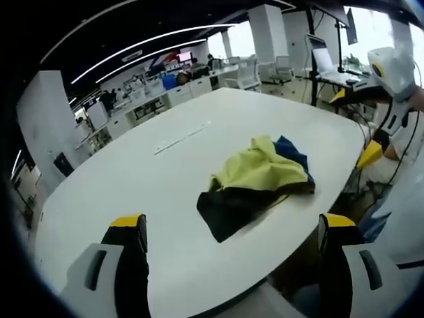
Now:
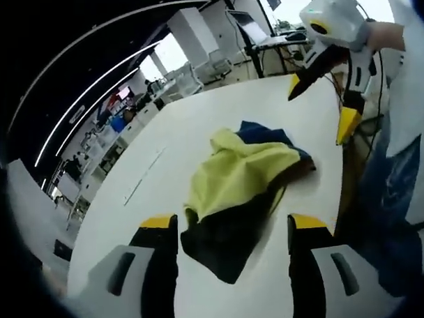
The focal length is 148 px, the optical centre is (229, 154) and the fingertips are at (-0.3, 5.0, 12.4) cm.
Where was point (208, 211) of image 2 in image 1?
[231, 184]
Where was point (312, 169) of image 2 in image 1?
[311, 193]
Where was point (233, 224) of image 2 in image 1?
[243, 201]
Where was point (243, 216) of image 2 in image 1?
[251, 199]
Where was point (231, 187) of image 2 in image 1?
[254, 177]
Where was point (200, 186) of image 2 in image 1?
[231, 167]
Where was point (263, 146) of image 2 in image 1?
[287, 161]
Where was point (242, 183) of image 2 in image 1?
[262, 178]
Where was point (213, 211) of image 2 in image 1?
[236, 186]
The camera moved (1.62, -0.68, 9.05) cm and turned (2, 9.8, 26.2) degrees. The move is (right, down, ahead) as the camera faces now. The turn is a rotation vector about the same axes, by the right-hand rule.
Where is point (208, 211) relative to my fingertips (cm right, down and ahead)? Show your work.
Match in image 1: (231, 184)
Lens distortion: too large to triangulate
Depth ~ 18.6 cm
Right of the camera ~ -2.8 cm
Down from the camera ~ 7.7 cm
Offset = (right, down, depth) - fingertips = (-2.8, 7.7, 18.6) - (-0.3, 5.0, 12.4) = (-2.5, 2.7, 6.2) cm
Between the fingers? no
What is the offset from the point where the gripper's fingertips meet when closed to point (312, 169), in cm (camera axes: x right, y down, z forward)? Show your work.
Match in image 1: (311, 193)
Lens distortion: too large to triangulate
Depth ~ 20.7 cm
Right of the camera ~ 13.2 cm
Down from the camera ~ 2.5 cm
Offset = (right, down, depth) - fingertips = (13.2, 2.5, 20.7) - (-0.3, 5.0, 12.4) = (13.5, -2.5, 8.3) cm
Between the fingers? no
